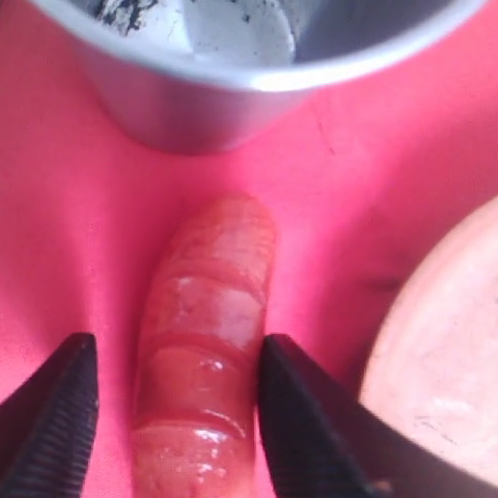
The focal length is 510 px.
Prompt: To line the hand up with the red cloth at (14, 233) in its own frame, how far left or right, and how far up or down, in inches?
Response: left 1.6, up 1.0

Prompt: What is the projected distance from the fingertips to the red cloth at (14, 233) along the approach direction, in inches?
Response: 0.9

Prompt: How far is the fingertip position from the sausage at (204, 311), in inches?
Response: 0.7

